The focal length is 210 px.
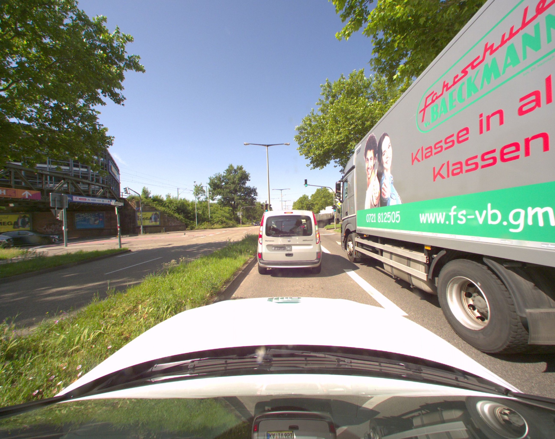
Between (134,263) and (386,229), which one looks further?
(134,263)

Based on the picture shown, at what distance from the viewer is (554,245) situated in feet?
5.22

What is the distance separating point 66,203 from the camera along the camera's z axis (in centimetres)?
1875

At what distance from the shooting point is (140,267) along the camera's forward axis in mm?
7851

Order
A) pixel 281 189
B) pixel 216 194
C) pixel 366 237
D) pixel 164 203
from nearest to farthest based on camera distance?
pixel 366 237 < pixel 164 203 < pixel 281 189 < pixel 216 194

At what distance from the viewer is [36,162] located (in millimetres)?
11683

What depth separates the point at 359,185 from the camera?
20.1ft

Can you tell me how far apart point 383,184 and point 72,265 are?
12.5 m

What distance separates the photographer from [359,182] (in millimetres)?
6158

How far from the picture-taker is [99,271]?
25.1ft

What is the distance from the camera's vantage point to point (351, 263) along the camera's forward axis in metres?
6.90

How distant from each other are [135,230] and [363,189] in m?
43.5

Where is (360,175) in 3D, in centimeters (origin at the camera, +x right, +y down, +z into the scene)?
(227, -120, 595)

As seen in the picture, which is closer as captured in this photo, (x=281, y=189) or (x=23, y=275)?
(x=23, y=275)

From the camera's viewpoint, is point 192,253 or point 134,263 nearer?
point 134,263

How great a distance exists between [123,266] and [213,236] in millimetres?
15248

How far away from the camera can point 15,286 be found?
242 inches

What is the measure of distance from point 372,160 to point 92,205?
4210cm

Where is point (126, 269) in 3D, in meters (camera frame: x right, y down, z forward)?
(-5.58, 1.83, 7.48)

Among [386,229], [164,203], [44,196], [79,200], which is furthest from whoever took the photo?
[164,203]

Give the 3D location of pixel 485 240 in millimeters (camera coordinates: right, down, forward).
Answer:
(2152, 231, 2194)

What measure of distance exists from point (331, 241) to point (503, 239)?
1206 cm

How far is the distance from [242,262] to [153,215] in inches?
1591
